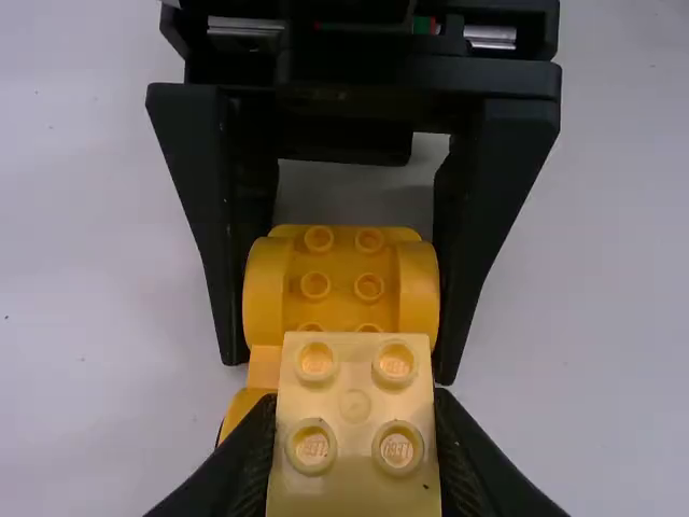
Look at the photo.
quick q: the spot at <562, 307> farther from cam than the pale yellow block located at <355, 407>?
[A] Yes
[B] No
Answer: [A] Yes
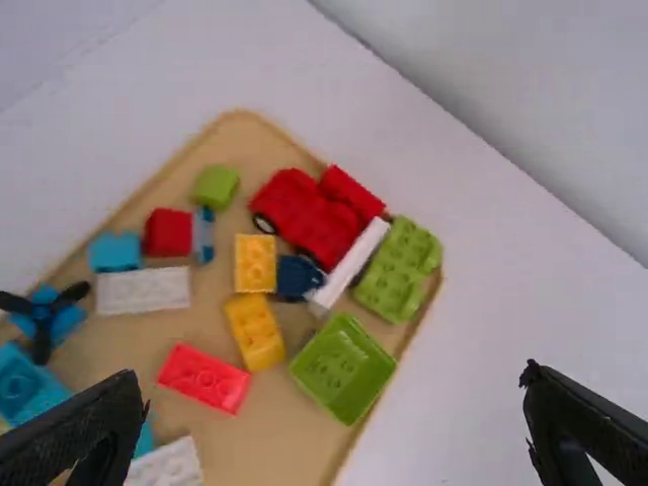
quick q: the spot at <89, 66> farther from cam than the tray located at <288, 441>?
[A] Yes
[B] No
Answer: [A] Yes
